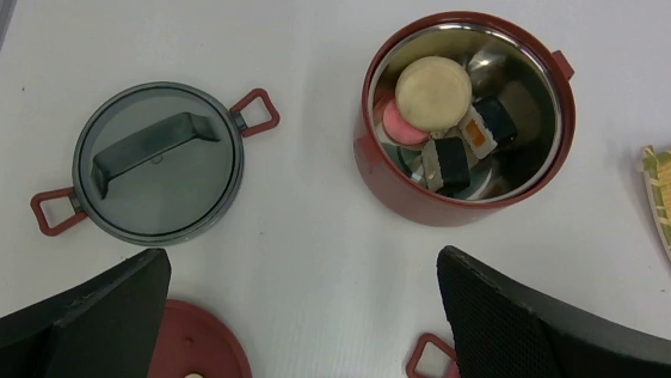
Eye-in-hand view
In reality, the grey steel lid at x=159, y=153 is 14 centimeters wide.
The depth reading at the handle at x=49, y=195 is 39 centimeters.
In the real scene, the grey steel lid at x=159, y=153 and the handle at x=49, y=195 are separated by 11 centimeters, point to point.
